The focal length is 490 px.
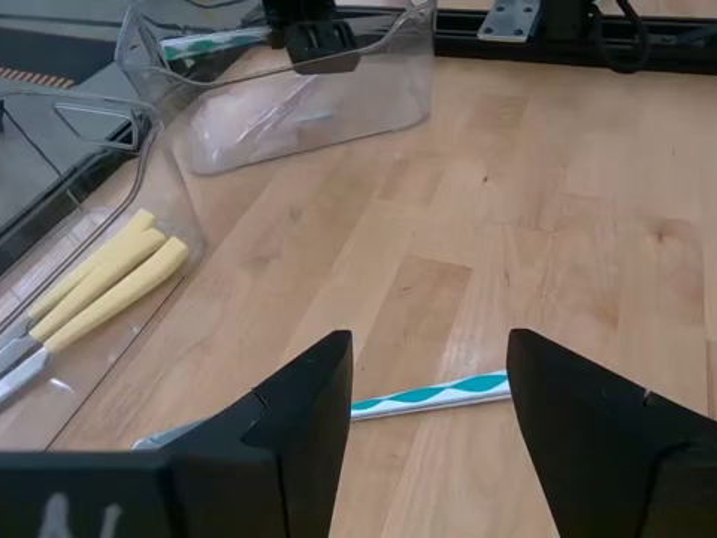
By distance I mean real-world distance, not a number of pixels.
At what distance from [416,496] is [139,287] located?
23.3 cm

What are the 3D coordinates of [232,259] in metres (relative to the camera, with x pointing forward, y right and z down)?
(0.365, -0.093, -0.007)

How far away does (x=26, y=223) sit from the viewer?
0.40m

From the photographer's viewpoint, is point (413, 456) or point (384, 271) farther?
point (384, 271)

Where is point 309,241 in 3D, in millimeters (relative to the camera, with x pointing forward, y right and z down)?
(365, -36, -21)

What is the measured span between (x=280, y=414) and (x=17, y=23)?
4.30 metres

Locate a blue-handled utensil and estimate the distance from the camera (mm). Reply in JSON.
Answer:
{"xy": [427, 399], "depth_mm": 257}

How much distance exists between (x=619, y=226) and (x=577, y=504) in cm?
29.7

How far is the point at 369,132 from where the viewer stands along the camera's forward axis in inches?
17.33

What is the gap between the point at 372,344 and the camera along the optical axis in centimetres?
29.7

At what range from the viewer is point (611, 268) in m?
0.30

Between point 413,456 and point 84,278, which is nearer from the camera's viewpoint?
point 413,456

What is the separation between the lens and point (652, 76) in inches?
17.09

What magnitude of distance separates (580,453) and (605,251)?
276 mm

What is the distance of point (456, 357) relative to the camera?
281 millimetres

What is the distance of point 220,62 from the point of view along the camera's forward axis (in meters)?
0.56

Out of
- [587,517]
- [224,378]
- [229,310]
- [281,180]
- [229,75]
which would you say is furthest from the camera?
[229,75]

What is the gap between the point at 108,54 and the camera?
278.3 centimetres
